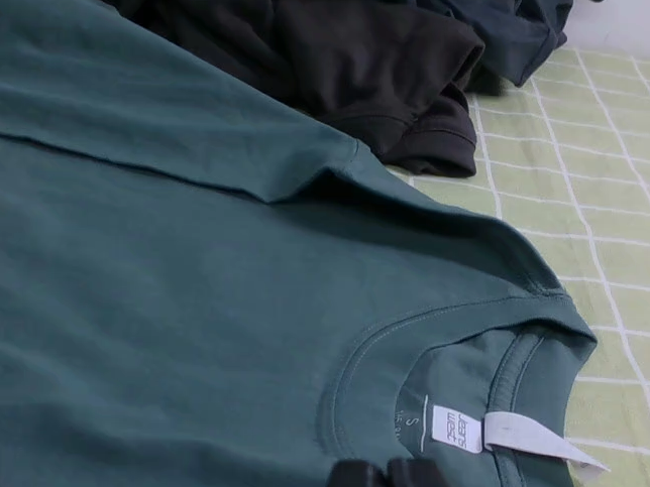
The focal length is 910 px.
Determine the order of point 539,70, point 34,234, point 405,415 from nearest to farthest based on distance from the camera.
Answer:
1. point 405,415
2. point 34,234
3. point 539,70

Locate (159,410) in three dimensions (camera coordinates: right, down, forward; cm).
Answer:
(-5.9, 6.0, 32.8)

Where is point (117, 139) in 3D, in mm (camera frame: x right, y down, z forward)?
(-107, -53, 479)

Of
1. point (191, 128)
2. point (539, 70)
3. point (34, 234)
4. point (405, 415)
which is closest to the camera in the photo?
point (405, 415)

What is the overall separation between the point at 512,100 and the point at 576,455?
34.4 cm

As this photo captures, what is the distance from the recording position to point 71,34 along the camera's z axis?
496 mm

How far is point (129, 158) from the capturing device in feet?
1.554

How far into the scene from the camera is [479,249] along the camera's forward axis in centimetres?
44.8

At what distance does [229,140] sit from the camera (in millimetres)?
493

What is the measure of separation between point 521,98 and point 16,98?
1.081ft

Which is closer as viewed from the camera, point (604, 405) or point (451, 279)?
point (604, 405)

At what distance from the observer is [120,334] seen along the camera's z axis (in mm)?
361

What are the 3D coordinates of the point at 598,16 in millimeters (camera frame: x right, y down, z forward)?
(217, -180, 734)

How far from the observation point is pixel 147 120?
0.486m

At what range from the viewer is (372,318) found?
39.4 centimetres

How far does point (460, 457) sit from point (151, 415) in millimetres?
112

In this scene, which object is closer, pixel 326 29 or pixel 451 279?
pixel 451 279

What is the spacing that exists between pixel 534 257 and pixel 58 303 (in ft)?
0.706

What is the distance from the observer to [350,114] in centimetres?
51.9

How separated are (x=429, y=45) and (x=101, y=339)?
281 millimetres

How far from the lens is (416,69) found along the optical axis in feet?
1.756

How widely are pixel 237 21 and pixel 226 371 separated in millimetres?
264

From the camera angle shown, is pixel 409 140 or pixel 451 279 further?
pixel 409 140
